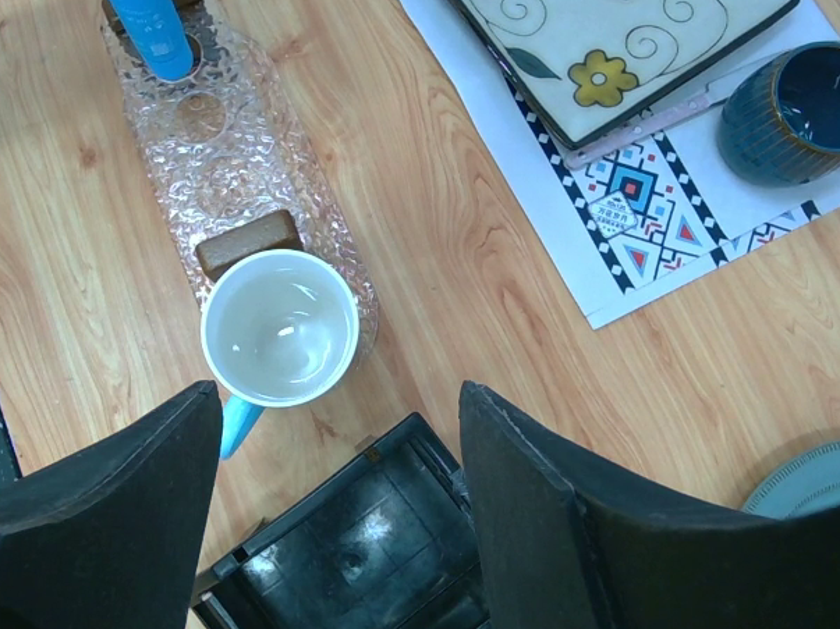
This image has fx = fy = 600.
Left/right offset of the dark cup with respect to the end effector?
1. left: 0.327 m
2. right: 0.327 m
2
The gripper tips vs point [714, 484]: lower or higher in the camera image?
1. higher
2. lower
1
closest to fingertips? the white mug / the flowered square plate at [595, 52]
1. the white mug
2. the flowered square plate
1
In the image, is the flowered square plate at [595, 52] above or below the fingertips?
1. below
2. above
2
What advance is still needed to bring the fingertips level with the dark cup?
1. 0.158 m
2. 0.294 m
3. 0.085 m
2
